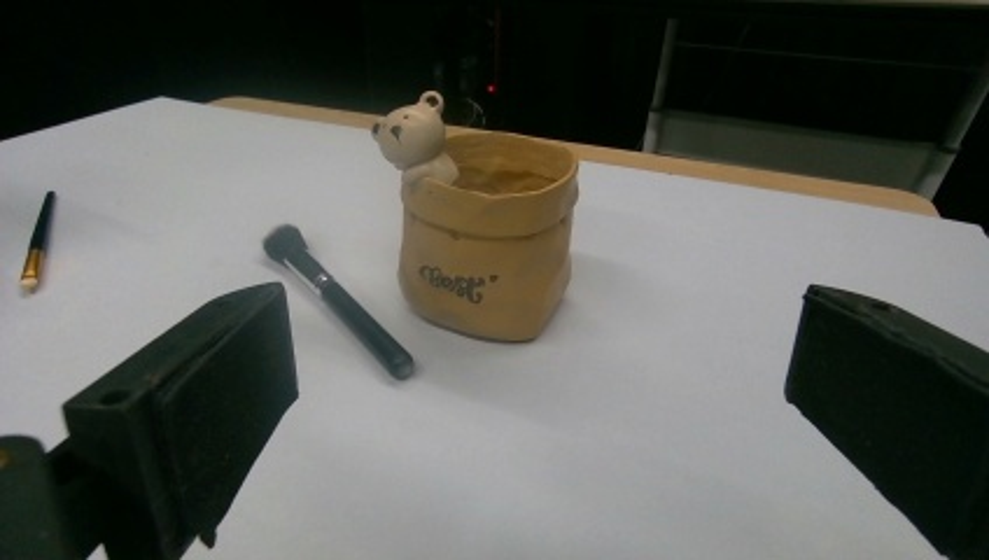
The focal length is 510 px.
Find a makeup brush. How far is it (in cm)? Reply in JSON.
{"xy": [285, 250], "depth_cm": 28.9}
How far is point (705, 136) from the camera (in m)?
1.568
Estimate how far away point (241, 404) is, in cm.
7.1
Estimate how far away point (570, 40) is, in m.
1.586
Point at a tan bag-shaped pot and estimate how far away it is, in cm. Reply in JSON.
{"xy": [486, 234], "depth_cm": 20.3}
